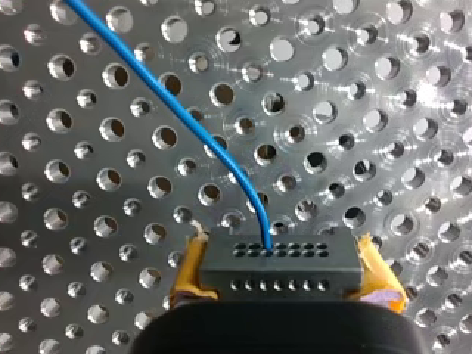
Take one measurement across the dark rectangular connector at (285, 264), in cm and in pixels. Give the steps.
Actual size ≈ 3.9 cm
Edges: (202, 264), (359, 264)
Apparent size = 359 - 202 = 157 px
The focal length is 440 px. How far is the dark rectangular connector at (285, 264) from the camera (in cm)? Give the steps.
Distance from the camera = focal length × actual size / apparent size = 440 × 3.9 / 157 = 10.9 cm
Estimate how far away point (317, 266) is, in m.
0.110
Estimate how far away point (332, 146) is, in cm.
17.6
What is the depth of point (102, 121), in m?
0.172
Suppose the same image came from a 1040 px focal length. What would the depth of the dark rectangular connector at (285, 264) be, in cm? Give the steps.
Distance from the camera = focal length × actual size / apparent size = 1040 × 3.9 / 157 = 25.8 cm
